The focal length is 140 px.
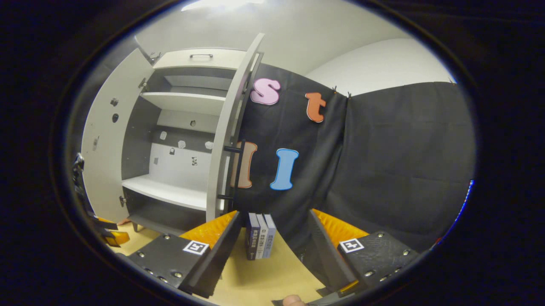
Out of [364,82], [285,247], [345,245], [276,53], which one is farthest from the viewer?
[276,53]

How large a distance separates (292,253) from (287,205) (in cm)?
39.3

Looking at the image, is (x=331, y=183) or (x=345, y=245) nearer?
(x=345, y=245)

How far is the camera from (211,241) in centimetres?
8.0

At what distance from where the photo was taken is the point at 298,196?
89.8 centimetres

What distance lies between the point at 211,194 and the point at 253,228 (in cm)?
25.0

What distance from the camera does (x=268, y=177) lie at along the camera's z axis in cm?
86.7

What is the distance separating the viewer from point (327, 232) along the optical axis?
9.3 cm

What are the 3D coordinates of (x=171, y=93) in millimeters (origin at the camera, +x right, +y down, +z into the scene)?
(-398, -279, 371)

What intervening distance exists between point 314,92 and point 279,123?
0.407 meters

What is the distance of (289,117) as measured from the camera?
843mm

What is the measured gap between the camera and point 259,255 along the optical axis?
0.543m

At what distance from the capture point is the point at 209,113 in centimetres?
62.4

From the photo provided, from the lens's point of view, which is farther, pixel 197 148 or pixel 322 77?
pixel 322 77

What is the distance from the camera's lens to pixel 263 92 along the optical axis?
0.791 metres

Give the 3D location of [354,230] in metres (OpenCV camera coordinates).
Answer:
(0.070, 0.073, 0.085)

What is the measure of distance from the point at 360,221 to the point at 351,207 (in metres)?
0.127

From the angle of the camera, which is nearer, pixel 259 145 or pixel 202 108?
pixel 202 108

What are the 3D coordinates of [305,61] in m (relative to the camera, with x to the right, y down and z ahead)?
(0.454, -1.482, 1.417)

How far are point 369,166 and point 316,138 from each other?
410 mm

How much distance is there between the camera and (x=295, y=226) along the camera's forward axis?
3.039 feet

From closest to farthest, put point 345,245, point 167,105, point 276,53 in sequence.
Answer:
point 345,245 → point 167,105 → point 276,53

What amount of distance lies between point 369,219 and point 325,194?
0.399 metres
